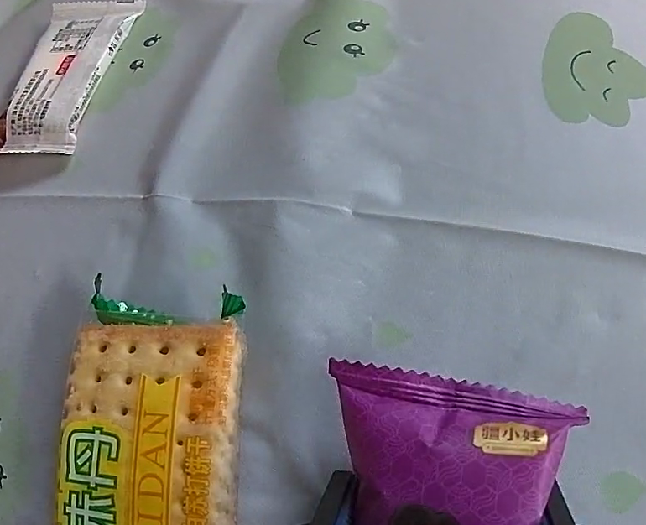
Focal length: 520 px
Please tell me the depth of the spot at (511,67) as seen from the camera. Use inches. Estimated at 6.7 in.
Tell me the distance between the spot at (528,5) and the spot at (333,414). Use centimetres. Roughly 18.0 cm in a straight line.
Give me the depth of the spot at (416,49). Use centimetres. I'd estimate 18.0 cm.
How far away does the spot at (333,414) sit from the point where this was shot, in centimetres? It's about 12.5 cm away.
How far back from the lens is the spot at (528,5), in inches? It's 7.4 in away.
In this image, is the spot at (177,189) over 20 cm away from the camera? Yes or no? No.
